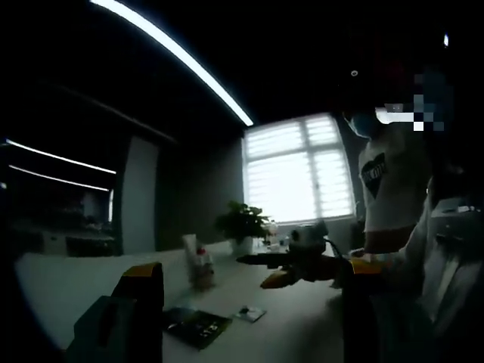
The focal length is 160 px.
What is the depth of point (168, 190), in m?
3.086
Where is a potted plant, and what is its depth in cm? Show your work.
Position in the image: (243, 223)
Endpoints: (229, 239), (257, 208)
Span in the image = √((257 − 229)² + (239 − 208)²) = 42 px
Real span ≈ 28.6 cm
Depth = focal length × real span / span in the image = 160 × 28.6 / 42 = 109.0 cm
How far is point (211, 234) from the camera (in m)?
2.769
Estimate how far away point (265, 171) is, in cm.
269.5
